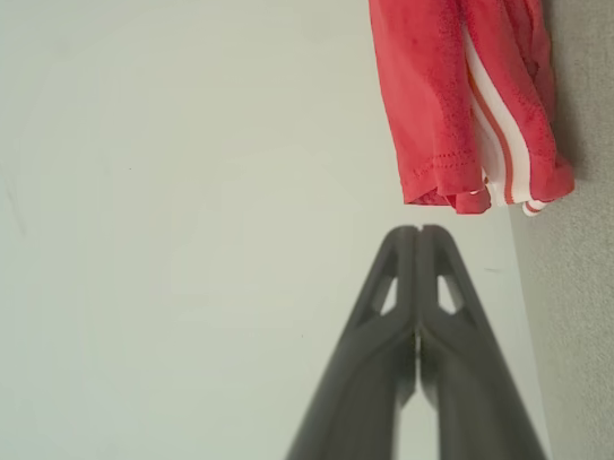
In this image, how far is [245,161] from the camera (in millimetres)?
601

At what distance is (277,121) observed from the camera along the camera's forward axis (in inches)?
22.88

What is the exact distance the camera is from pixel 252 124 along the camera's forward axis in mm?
586

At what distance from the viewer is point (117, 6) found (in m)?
0.554

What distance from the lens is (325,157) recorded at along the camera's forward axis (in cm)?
58.7

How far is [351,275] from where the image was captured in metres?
0.627
